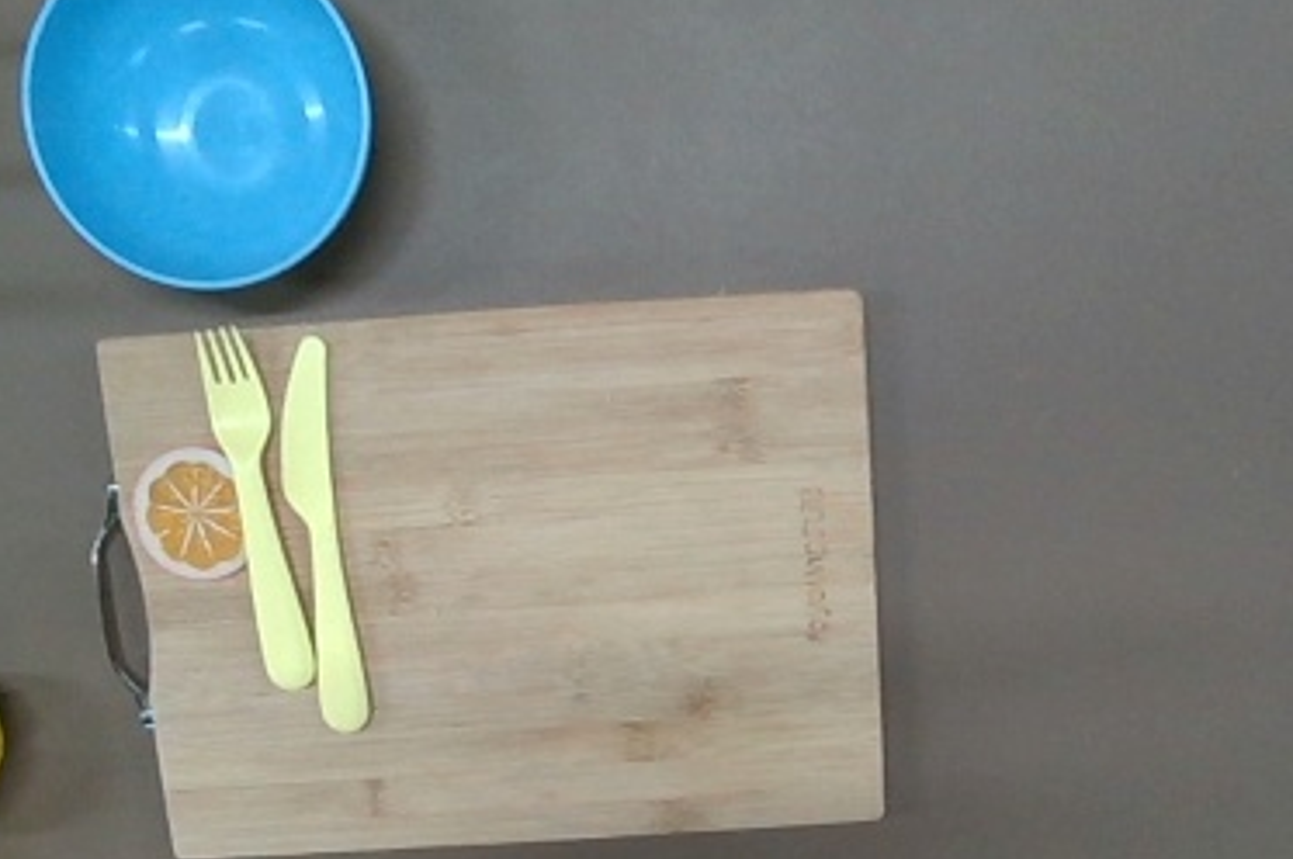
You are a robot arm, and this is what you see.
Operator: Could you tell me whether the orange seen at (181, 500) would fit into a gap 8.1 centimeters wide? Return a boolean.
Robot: true
